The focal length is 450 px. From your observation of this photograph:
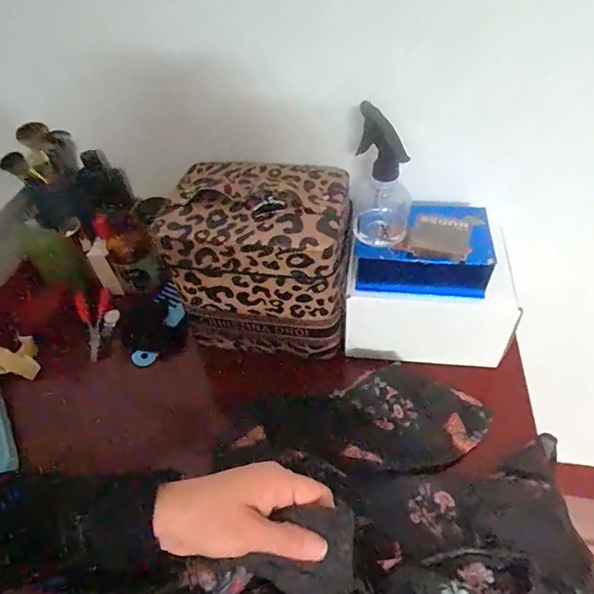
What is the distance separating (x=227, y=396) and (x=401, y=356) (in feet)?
0.962

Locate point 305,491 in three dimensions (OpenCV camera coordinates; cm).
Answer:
(0.6, 13.1, 30.4)

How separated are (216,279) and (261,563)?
354 millimetres

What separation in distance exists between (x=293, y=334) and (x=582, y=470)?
0.993 meters

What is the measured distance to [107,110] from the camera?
0.704 meters

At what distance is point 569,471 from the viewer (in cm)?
118.2

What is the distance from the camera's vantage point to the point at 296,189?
0.583 m

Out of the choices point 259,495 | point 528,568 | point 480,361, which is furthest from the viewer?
point 480,361

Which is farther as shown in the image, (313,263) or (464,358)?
(464,358)

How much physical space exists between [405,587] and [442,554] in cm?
5.3

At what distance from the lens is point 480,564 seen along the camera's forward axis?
1.510 ft

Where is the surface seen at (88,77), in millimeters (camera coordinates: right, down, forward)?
(-279, -295, 604)

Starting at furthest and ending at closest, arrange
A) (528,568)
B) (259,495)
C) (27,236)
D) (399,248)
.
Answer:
(27,236) > (399,248) > (528,568) > (259,495)

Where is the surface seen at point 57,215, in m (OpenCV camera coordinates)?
(-0.404, -0.137, 0.760)

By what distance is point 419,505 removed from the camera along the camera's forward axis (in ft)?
1.688

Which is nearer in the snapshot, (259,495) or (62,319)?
(259,495)

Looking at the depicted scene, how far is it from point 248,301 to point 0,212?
44.9 centimetres

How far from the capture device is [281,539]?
0.954ft

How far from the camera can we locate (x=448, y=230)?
0.572 meters

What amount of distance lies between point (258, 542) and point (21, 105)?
2.277 feet

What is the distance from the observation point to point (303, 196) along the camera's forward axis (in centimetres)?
58.1

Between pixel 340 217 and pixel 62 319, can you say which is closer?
pixel 340 217

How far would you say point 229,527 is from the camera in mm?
290
